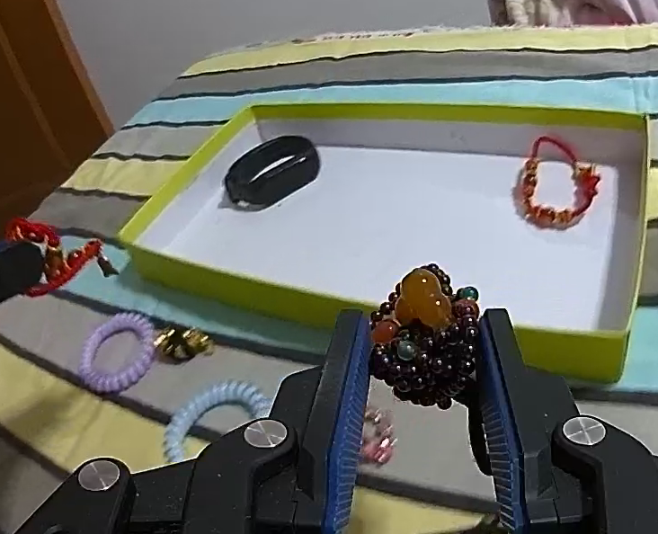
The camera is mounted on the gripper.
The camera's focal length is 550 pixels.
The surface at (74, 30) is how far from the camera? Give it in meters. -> 1.268 m
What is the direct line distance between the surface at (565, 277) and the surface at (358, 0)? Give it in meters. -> 1.235 m
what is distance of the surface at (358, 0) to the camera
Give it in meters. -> 1.273 m
